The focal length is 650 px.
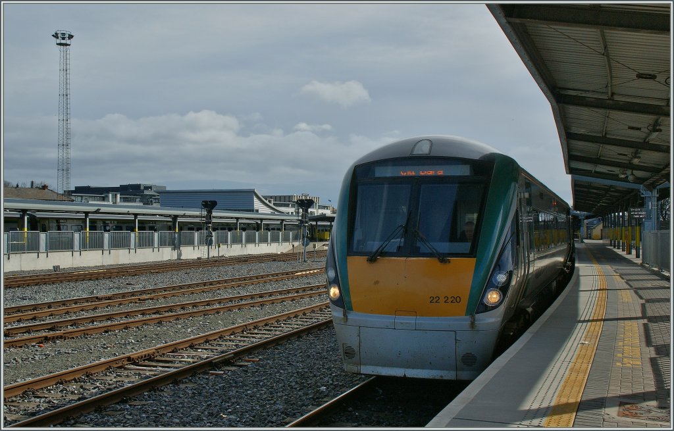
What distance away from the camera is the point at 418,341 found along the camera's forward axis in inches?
280

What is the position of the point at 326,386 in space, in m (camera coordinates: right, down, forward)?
(-0.14, 2.14, 8.06)

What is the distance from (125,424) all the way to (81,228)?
1567 inches

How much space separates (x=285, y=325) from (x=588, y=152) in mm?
15034

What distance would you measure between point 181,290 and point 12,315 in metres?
5.64

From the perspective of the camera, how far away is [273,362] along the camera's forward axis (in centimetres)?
942

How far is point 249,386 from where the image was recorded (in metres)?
8.12

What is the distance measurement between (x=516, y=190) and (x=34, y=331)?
9.34 meters

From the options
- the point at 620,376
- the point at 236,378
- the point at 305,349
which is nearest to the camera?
the point at 620,376

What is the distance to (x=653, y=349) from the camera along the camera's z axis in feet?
28.1

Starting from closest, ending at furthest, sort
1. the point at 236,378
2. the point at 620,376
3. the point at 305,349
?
the point at 620,376
the point at 236,378
the point at 305,349

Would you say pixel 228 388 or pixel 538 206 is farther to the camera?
pixel 538 206

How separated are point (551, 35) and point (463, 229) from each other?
544 centimetres

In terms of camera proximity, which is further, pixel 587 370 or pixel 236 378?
pixel 236 378

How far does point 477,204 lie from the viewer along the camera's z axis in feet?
25.5

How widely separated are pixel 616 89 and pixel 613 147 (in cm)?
760

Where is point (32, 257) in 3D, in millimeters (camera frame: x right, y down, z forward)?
(-14373, 1989, 30484)

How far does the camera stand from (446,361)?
7.06 meters

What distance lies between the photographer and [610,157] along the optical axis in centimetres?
2334

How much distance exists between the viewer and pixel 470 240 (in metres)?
7.56

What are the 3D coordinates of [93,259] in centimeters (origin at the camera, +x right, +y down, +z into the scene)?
(-1270, 230, 3372)

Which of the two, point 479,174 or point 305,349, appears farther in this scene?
point 305,349

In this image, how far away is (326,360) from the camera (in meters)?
9.52
